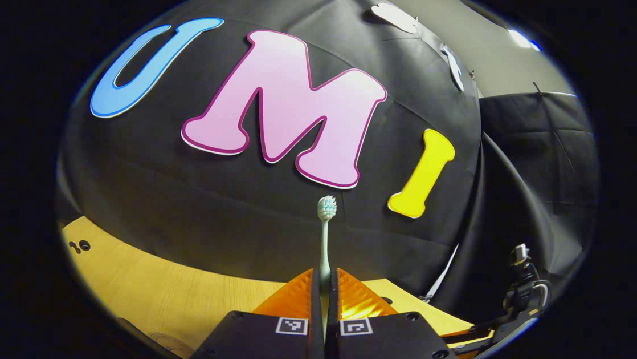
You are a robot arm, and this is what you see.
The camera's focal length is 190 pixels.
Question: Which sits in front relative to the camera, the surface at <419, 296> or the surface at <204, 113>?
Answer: The surface at <204, 113>

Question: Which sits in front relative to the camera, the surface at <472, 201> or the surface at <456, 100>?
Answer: The surface at <456, 100>

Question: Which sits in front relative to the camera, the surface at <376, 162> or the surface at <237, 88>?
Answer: The surface at <237, 88>

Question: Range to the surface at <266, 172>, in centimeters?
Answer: 33.3 cm

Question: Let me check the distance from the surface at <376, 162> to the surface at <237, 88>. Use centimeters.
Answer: 35.2 cm

